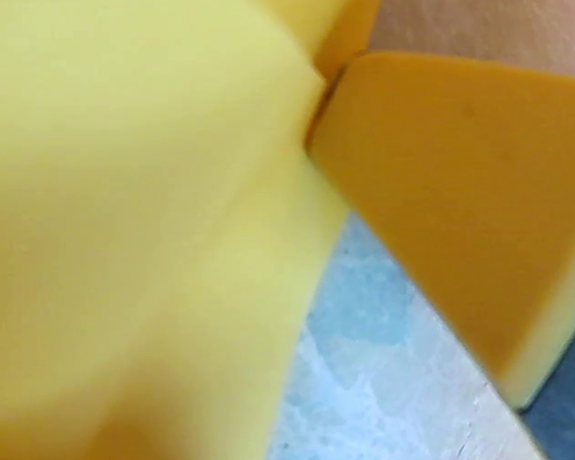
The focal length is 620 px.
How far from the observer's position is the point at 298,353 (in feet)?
0.294

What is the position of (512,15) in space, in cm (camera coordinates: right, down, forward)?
(5.1, -4.8, 12.2)

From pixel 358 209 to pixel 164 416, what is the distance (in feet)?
0.110

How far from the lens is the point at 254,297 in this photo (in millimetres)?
77

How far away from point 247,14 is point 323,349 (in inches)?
2.07

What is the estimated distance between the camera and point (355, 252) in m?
0.094

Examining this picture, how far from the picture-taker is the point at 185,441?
0.243 feet

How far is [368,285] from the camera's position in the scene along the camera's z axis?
0.327 feet

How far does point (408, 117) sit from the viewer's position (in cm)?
6.6

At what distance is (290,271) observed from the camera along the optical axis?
8.2 centimetres

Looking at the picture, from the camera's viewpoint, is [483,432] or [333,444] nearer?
[333,444]

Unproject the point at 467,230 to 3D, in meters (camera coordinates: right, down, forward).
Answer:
(0.018, 0.000, 0.059)

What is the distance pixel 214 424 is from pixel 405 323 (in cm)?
4.8

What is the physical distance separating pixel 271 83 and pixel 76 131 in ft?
0.083

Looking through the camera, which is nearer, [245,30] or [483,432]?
[245,30]

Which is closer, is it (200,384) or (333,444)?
(200,384)

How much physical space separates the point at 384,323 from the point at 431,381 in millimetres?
33

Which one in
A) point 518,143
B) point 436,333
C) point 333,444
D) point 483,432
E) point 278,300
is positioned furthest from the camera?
point 483,432

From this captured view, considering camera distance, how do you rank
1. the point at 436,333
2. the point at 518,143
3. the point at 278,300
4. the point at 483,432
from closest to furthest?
the point at 518,143 → the point at 278,300 → the point at 436,333 → the point at 483,432

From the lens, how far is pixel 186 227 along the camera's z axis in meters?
0.066

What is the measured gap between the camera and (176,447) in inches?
2.89

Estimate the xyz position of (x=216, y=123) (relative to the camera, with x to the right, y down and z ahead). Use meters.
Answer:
(-0.007, -0.011, 0.065)
